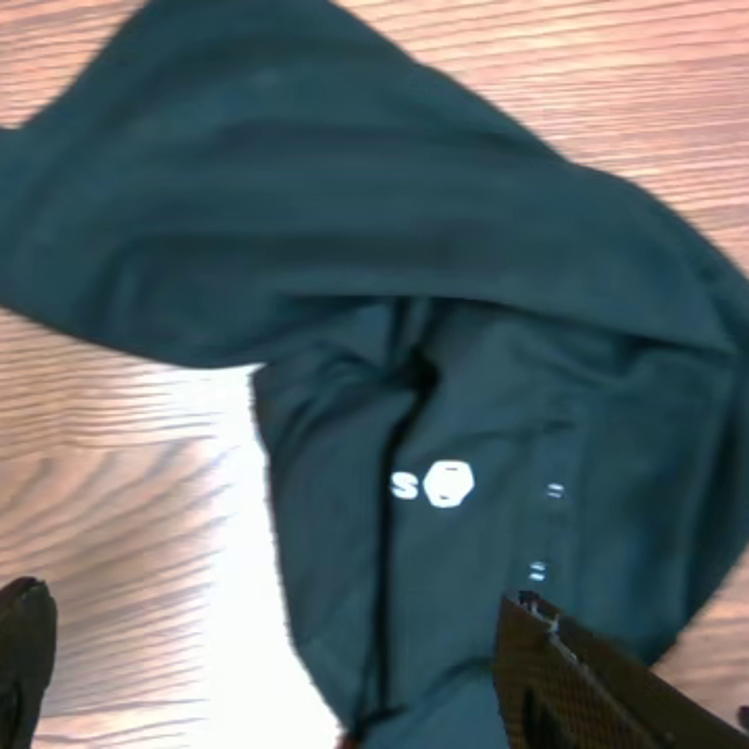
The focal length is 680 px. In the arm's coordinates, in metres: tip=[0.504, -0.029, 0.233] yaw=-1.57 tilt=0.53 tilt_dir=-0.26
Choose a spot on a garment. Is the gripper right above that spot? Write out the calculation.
Garment: pixel (269, 204)
Spot straight below the gripper: (202, 472)
Error right in the picture ≈ 0.029 m
Error up in the picture ≈ 0.130 m
Picture right, in the arm's axes = (cos(yaw), sin(yaw)) = (cos(-1.57), sin(-1.57)) = (0.001, -1.000)
Picture up, in the arm's axes = (-sin(yaw), cos(yaw)) = (1.000, 0.001)
Move = error right × picture right + error up × picture up = 0.029 × (0.001, -1.000) + 0.130 × (1.000, 0.001) = (0.130, -0.029) m
Target = tip + move = (0.504, -0.029) + (0.130, -0.029) = (0.634, -0.058) m
Length of the move = √(0.130² + (-0.029)²) = 0.133 m
Lined up (within 0.02 m)? 0.133 ≥ 0.02, so no
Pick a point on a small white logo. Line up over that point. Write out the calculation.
Small white logo: pixel (450, 479)
Spot straight below the gripper: (202, 472)
Error right in the picture ≈ 0.119 m
Error up in the picture ≈ -0.001 m
Picture right, in the arm's axes = (cos(yaw), sin(yaw)) = (cos(-1.57), sin(-1.57)) = (0.001, -1.000)
Picture up, in the arm's axes = (-sin(yaw), cos(yaw)) = (1.000, 0.001)
Move = error right × picture right + error up × picture up = 0.119 × (0.001, -1.000) + (-0.001) × (1.000, 0.001) = (-0.001, -0.119) m
Target = tip + move = (0.504, -0.029) + (-0.001, -0.119) = (0.503, -0.148) m
Length of the move = √((-0.001)² + (-0.119)²) = 0.119 m
Lined up before moving (within 0.02 m)? 0.119 ≥ 0.02, so no
